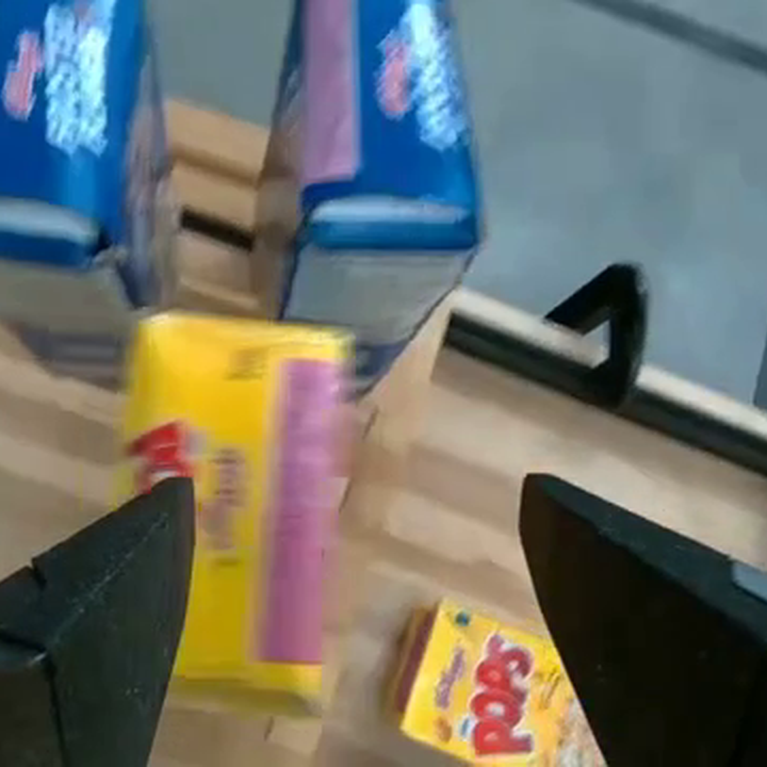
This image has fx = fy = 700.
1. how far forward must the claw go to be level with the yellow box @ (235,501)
Close to 1.0 centimetres.
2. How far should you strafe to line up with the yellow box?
From here, 2.1 centimetres left.
